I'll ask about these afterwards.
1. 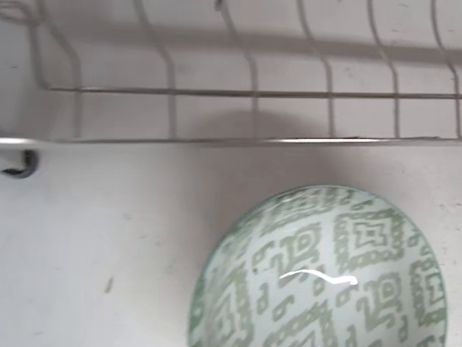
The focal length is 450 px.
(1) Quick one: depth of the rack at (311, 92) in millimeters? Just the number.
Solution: 251
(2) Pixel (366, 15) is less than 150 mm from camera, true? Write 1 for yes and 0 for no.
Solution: 0
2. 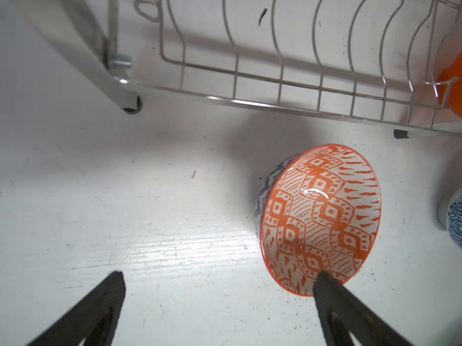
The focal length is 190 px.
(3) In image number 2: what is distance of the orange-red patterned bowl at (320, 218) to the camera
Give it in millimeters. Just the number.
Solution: 207
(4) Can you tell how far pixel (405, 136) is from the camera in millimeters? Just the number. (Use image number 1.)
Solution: 256
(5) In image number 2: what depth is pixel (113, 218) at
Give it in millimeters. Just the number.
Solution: 155
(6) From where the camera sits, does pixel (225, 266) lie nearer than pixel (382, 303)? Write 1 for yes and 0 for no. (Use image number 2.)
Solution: 1
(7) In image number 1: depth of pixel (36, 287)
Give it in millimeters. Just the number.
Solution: 229
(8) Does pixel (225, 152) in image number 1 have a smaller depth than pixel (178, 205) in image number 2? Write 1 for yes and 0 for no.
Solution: 0
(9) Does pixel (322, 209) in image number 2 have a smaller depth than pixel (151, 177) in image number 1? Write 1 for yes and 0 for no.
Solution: 1
